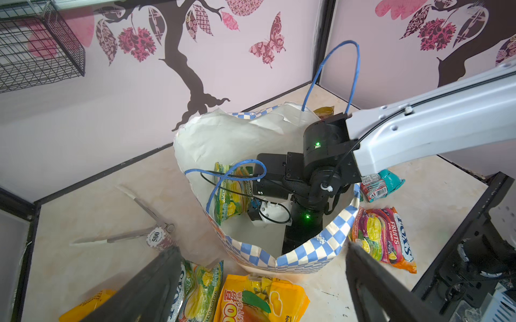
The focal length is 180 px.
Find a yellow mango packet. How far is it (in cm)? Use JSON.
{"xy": [255, 299], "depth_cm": 31.3}
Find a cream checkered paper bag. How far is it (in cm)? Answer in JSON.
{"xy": [224, 139], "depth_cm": 41.2}
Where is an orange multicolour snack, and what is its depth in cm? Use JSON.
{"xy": [377, 231], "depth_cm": 40.8}
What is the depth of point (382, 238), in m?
0.401
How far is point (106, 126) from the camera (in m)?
0.554
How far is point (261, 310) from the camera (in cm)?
30.1
